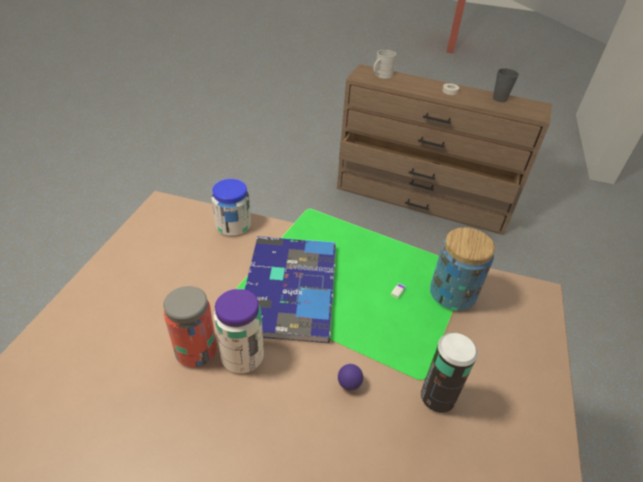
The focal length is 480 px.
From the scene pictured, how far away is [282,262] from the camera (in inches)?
35.55

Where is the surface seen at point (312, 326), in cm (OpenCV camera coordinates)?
(-1.5, 14.3, 79.6)

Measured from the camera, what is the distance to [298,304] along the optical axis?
83.0cm

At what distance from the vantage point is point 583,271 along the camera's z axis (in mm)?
1917

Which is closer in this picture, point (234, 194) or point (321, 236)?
point (234, 194)

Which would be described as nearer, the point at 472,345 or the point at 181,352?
the point at 472,345

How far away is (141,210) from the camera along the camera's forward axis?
1.025 metres

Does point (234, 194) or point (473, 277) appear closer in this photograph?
point (473, 277)

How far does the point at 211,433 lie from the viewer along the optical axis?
0.674m

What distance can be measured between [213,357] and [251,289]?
14.2cm

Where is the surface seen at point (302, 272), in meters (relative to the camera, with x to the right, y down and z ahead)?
(-0.035, 0.059, 0.885)

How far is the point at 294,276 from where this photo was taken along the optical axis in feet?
2.877

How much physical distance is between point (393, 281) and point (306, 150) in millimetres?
1687

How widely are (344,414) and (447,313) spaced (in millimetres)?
271

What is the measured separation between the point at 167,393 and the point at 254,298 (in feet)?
0.656

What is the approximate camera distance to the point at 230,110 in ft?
9.062

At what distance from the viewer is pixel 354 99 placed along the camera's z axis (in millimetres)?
1913

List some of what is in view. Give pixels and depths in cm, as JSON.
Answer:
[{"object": "jar", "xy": [239, 330], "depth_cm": 66.8}, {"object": "book", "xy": [293, 287], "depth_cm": 85.7}]
